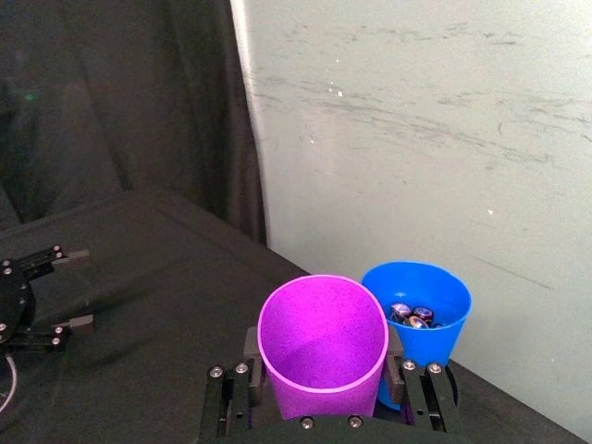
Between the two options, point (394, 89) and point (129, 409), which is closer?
point (129, 409)

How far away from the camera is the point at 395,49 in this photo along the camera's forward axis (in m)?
0.570

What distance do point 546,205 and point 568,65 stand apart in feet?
0.576

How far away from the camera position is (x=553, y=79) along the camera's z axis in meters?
0.428

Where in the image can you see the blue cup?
(422, 311)

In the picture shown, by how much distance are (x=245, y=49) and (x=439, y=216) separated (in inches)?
22.77

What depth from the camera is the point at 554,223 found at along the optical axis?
0.486 m

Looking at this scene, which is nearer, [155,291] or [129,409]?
[129,409]

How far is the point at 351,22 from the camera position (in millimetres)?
615

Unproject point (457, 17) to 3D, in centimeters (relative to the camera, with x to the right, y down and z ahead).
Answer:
(21.8, -27.6, 48.5)

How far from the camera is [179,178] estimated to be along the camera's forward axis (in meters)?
0.856

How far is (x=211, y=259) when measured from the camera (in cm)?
55.1

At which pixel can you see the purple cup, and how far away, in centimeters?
[322,346], 17.7 centimeters

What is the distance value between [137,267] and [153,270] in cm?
2.7

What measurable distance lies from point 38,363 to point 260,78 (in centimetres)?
70.6

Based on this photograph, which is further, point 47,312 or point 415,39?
point 415,39

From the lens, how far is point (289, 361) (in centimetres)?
17.4

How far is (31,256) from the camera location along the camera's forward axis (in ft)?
1.162

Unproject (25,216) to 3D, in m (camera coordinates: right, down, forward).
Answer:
(-0.505, -0.011, 0.676)
